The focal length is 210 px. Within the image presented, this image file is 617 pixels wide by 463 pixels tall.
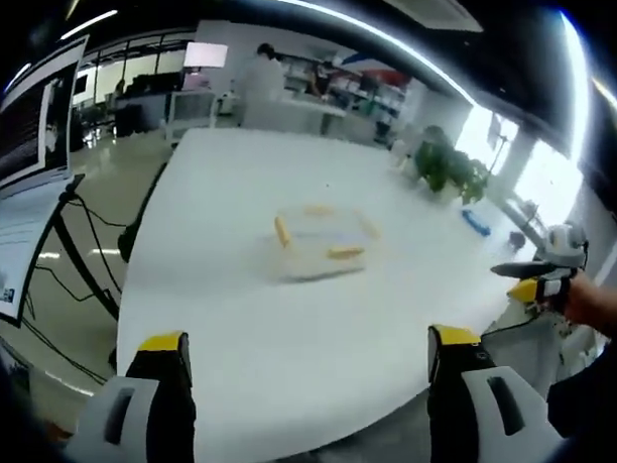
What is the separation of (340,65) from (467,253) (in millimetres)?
4813

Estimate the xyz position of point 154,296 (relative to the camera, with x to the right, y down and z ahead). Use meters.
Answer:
(-0.240, 0.100, 0.260)

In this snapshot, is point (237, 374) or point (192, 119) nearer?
point (237, 374)

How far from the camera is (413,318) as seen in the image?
0.34 m

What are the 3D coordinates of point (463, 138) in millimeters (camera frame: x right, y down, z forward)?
(4084, -2464, 4158)

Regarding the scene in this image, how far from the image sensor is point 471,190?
75.6 cm

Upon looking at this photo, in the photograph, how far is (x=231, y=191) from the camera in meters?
0.53

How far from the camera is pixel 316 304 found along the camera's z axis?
0.33 metres

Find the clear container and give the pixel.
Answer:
(318,241)

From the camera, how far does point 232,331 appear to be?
10.23 inches

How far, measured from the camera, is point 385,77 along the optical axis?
3.96m

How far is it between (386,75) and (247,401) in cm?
583.7

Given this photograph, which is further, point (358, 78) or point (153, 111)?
point (358, 78)

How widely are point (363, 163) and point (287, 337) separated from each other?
892 millimetres

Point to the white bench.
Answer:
(242, 324)

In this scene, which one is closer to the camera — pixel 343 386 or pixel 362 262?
pixel 343 386

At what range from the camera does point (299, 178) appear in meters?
0.68

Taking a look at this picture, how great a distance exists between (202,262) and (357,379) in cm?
31.0

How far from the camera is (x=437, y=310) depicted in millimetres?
362
